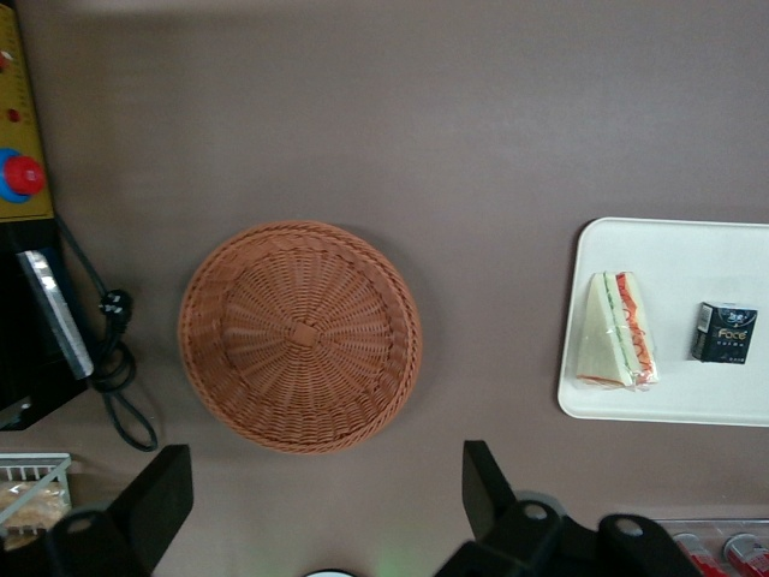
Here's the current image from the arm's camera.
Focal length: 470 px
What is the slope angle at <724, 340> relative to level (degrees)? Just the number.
3
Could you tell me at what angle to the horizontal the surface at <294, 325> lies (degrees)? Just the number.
4
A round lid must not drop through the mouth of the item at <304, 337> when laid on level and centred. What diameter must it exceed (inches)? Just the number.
11
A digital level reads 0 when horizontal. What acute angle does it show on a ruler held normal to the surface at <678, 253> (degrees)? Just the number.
90
